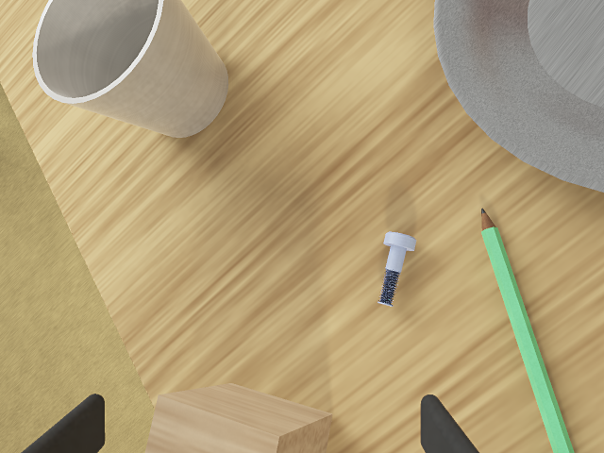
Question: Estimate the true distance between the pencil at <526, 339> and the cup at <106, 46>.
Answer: 11.3 inches

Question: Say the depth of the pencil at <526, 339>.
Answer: 8.1 inches

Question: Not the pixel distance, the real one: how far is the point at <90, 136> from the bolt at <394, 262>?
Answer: 9.8 inches

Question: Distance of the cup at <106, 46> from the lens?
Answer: 11.7 inches

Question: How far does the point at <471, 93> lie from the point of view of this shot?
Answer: 8.8 inches

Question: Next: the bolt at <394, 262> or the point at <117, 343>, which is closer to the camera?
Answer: The bolt at <394, 262>

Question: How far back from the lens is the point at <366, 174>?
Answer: 10.2 inches

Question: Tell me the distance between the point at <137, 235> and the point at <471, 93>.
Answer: 8.6 inches

